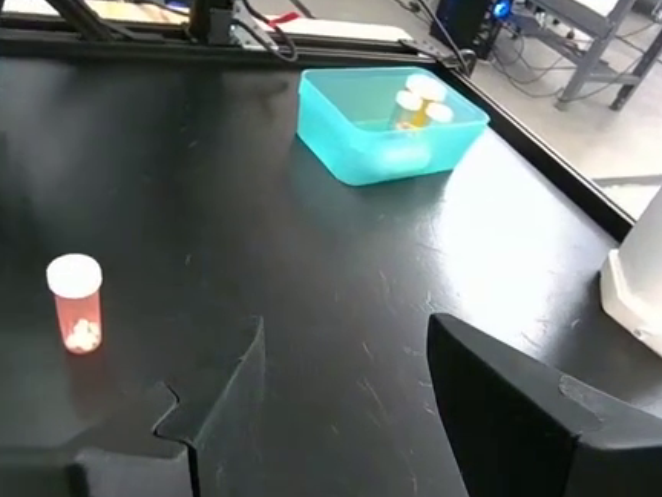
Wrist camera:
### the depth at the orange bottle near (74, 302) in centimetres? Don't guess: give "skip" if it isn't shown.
26.6 centimeters

